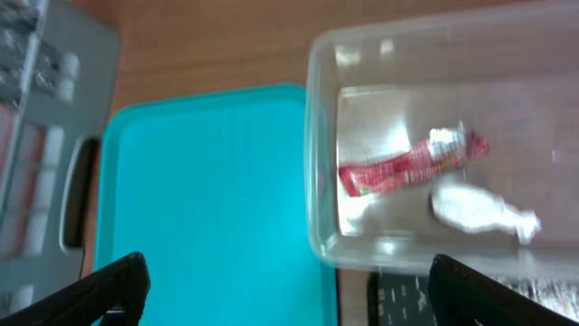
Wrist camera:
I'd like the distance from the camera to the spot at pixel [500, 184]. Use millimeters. 280 mm.
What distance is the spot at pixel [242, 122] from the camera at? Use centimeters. Around 36.1 cm.
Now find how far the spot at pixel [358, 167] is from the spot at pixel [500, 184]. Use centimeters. Roughly 13.5 cm.
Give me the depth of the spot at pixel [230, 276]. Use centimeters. About 33.5 cm.
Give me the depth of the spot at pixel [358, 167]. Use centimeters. Depth: 29.9 cm.
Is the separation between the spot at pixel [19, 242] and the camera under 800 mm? Yes
